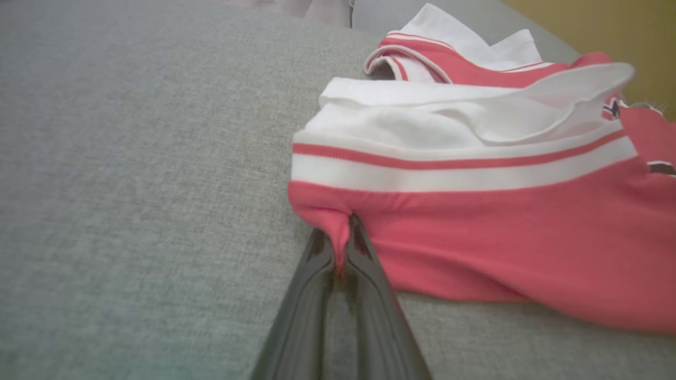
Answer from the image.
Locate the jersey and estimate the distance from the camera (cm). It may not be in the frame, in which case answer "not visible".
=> column 501, row 237, 10.5 cm
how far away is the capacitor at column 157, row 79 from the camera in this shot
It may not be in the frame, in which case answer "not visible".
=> not visible
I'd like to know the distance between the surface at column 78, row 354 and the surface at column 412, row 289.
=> Roughly 9.7 cm
